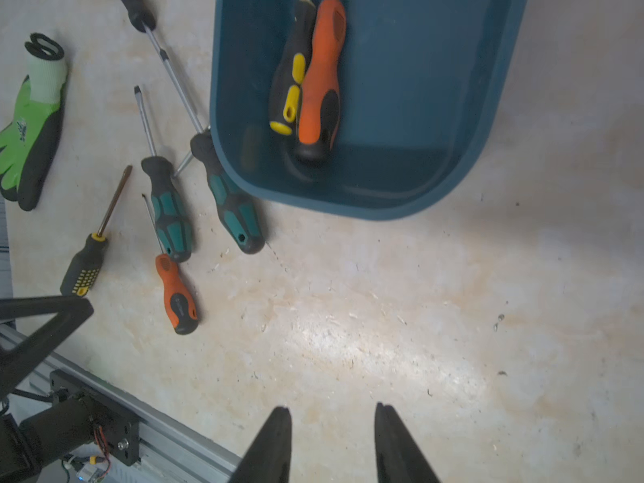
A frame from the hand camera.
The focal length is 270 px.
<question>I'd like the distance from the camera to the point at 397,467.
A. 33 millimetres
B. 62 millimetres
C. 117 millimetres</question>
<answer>B. 62 millimetres</answer>
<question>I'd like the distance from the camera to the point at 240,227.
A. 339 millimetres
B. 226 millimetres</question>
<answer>B. 226 millimetres</answer>
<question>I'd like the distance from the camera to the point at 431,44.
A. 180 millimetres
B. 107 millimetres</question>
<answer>A. 180 millimetres</answer>
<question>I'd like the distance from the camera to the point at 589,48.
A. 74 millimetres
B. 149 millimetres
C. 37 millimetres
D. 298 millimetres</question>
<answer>B. 149 millimetres</answer>
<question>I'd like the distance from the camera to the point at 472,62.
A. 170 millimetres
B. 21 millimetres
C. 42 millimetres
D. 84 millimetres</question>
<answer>A. 170 millimetres</answer>
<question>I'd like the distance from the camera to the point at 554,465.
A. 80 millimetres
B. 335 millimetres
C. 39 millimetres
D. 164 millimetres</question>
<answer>D. 164 millimetres</answer>
